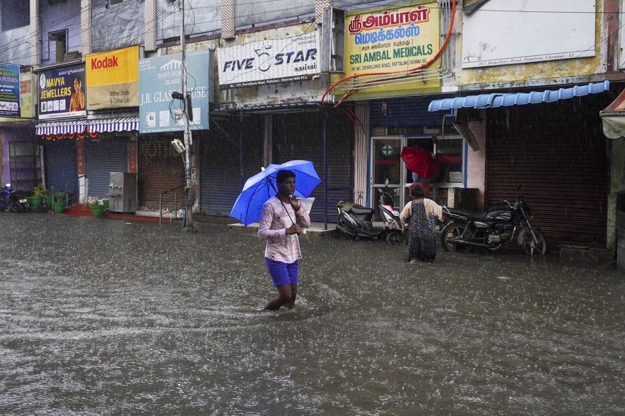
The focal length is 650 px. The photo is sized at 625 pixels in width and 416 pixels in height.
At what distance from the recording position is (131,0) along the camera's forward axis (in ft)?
68.2

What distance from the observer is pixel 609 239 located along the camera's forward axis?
460 inches

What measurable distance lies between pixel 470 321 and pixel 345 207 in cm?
816

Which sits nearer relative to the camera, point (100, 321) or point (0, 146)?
point (100, 321)

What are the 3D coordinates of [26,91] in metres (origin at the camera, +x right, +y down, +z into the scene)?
(-10.64, -4.35, 24.48)

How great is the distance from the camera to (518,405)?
14.5 feet

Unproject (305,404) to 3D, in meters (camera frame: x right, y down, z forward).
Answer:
(-0.05, 1.36, 4.50)

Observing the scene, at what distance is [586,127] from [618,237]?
2.88 m

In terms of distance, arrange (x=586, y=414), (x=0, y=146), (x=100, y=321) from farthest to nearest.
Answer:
(x=0, y=146)
(x=100, y=321)
(x=586, y=414)

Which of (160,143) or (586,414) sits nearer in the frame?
(586,414)

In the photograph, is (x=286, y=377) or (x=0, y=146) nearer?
(x=286, y=377)

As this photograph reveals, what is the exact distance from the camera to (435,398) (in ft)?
15.1

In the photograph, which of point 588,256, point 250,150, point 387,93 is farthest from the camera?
point 250,150

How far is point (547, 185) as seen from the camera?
13.1 m

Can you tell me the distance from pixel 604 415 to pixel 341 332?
9.27ft

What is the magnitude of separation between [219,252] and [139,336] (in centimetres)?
638

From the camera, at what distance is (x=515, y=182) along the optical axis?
530 inches

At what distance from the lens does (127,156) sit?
2249 cm

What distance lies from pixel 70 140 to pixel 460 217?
17.4m

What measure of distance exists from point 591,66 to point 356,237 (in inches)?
238

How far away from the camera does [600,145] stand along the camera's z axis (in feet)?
40.5

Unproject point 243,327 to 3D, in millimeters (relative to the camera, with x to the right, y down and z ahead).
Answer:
(-712, 1239, 6775)

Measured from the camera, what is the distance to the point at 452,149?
1457cm
